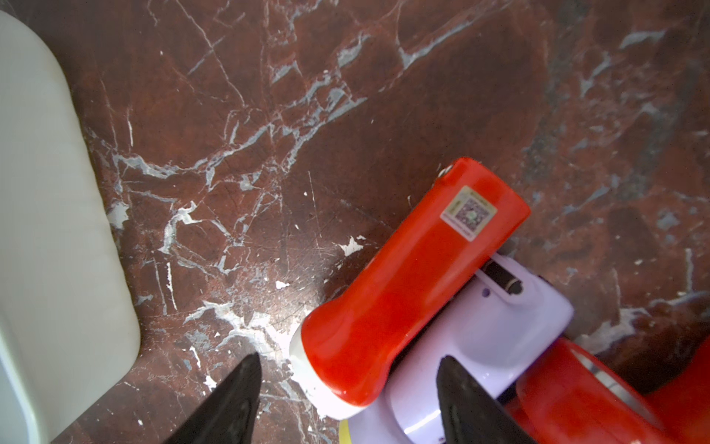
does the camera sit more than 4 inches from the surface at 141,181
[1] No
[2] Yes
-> 2
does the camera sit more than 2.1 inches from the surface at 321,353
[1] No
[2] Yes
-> 2
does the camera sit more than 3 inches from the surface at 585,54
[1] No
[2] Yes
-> 2
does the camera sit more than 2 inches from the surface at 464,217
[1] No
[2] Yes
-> 2
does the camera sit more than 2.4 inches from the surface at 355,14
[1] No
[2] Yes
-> 2
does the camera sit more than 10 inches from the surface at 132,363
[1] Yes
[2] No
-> 2
